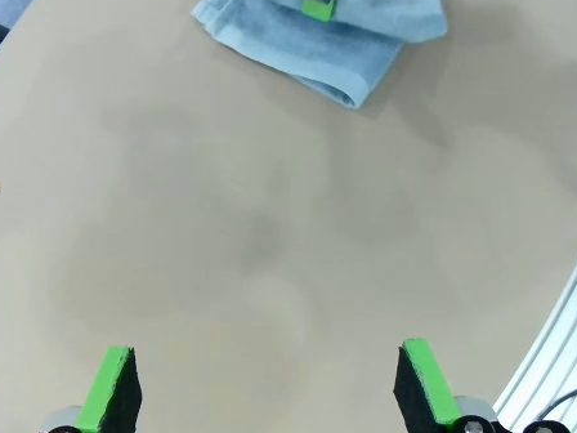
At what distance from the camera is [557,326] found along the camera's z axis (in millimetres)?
484

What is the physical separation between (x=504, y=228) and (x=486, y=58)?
0.154 meters

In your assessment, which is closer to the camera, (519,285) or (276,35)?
(519,285)

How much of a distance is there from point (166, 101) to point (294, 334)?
22.6 centimetres

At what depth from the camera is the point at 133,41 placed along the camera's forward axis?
396 millimetres

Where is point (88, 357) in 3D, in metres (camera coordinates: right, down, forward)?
(-0.175, 0.124, 0.370)

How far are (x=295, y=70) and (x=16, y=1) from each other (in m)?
1.508

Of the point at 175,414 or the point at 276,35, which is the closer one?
the point at 175,414

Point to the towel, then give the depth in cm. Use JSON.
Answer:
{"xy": [375, 17], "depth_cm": 37.6}

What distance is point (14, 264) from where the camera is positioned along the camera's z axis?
1.250 ft

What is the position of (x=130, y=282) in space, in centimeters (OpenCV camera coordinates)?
(-13.3, 5.6, 37.5)

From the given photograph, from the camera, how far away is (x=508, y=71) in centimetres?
38.0

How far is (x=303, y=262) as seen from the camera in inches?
14.60

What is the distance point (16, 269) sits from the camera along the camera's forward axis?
1.248 ft

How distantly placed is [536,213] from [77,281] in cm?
40.5

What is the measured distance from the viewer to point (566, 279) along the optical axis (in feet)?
1.181

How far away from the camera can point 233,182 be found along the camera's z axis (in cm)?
37.9
